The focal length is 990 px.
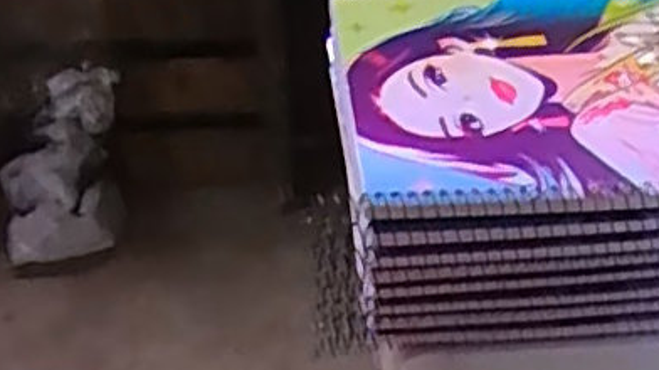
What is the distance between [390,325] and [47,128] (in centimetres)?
113.2

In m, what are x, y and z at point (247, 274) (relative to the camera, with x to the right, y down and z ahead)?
(-0.124, 0.138, 1.515)

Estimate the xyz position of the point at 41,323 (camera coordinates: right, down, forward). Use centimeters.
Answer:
(-44.3, 21.4, 154.0)

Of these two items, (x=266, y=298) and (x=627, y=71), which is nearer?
(x=627, y=71)

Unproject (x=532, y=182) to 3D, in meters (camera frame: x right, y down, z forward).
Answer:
(0.079, -0.001, 0.381)

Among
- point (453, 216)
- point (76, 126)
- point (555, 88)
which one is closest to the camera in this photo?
point (453, 216)

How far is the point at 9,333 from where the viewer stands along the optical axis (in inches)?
60.36

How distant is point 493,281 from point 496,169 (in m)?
0.05

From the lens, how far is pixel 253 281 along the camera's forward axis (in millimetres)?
1512

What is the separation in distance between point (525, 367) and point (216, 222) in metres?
1.12

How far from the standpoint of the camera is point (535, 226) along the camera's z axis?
0.38 metres

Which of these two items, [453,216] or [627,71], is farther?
[627,71]

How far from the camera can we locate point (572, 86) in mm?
427

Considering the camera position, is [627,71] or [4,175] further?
[4,175]

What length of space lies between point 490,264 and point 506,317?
4.3 centimetres

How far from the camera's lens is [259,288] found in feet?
4.95

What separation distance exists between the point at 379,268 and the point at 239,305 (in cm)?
113.2

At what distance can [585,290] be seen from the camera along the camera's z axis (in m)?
0.42

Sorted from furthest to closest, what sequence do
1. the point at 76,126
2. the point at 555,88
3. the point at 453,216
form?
the point at 76,126 → the point at 555,88 → the point at 453,216

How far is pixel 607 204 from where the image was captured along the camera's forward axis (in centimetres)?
38.0

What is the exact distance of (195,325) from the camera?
1.51 meters

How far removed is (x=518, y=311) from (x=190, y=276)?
1159 millimetres

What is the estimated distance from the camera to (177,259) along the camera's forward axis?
59.84 inches
